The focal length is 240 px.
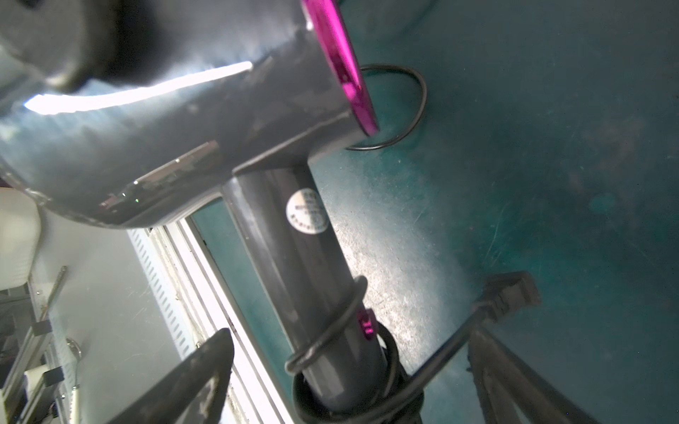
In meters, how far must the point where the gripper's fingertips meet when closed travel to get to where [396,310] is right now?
0.140

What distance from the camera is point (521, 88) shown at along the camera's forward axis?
18.9 centimetres

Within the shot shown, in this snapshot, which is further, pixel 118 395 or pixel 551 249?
pixel 118 395

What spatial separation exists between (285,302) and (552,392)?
0.082 metres

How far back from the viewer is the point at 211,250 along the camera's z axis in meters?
0.337

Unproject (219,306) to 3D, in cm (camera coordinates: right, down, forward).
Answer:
(-17.0, 12.4, 31.8)

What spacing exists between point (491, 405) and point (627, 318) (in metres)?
0.156

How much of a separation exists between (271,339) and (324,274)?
246 mm

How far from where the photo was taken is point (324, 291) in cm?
8.7

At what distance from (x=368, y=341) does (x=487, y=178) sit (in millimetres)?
163

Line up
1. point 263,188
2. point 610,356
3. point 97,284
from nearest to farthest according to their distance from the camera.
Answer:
point 263,188
point 610,356
point 97,284

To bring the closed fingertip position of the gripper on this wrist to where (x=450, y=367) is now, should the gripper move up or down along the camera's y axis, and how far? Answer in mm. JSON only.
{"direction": "down", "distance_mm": 76}

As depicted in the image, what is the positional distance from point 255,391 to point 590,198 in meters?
0.370

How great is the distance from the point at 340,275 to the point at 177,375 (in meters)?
0.056

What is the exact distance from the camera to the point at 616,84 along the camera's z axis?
16.5 centimetres

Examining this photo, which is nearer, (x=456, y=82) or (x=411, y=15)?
(x=456, y=82)

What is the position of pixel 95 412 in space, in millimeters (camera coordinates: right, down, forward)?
(-467, 356, 444)

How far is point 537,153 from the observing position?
182 millimetres

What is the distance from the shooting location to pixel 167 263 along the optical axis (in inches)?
14.62

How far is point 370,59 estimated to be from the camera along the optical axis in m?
0.246

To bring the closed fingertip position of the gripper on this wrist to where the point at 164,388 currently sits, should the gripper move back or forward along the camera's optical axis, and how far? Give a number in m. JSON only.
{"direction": "back", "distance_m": 0.031}

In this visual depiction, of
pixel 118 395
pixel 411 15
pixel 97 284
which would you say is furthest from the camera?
pixel 97 284

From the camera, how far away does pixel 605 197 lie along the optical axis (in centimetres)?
16.5

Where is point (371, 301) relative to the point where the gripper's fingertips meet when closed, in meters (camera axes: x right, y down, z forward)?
(0.024, 0.036, 0.137)

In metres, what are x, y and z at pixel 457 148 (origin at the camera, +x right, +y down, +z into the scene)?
(0.096, -0.047, 0.207)

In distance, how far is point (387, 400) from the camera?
89 millimetres

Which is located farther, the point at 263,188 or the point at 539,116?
the point at 539,116
